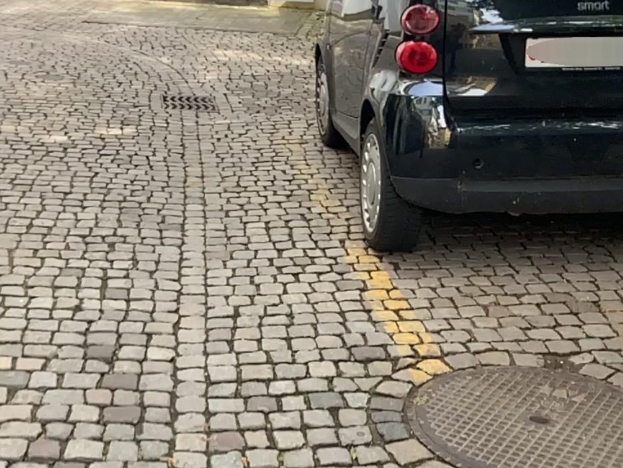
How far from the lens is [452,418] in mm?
3099

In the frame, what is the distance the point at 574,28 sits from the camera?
405 cm

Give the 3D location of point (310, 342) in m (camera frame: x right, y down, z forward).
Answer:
(-0.01, 0.36, 3.61)

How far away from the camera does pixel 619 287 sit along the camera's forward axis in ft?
13.4

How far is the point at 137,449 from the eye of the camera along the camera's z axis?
9.46 feet

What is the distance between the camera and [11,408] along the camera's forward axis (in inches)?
120

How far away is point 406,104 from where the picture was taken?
4231mm

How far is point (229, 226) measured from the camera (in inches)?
189

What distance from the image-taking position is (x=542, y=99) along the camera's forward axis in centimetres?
420

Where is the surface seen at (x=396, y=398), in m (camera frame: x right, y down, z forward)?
(0.25, 0.49, 3.23)

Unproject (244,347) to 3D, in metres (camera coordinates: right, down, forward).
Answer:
(-0.22, 0.37, 3.56)

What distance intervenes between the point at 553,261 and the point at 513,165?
49 centimetres

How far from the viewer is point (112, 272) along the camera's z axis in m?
4.16
